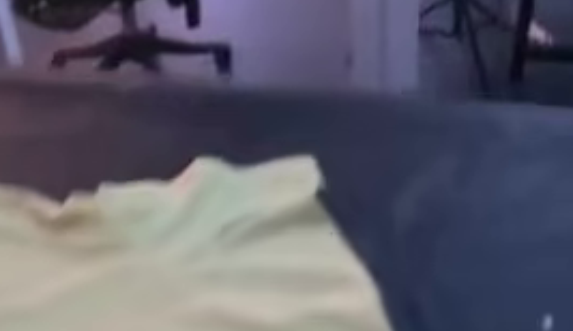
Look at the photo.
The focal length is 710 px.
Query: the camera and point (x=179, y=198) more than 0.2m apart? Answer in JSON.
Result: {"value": true}
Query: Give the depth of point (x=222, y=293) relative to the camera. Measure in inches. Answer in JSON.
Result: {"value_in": 16.1}
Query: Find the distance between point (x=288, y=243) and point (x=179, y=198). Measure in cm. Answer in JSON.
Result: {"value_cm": 9.3}
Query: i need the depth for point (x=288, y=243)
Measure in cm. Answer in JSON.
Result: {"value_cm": 44.5}
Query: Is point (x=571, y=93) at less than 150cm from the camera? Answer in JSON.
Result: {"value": false}
